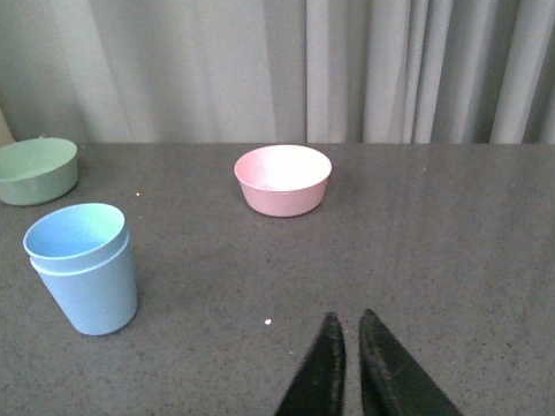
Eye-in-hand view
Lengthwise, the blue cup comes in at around 11.4 cm.
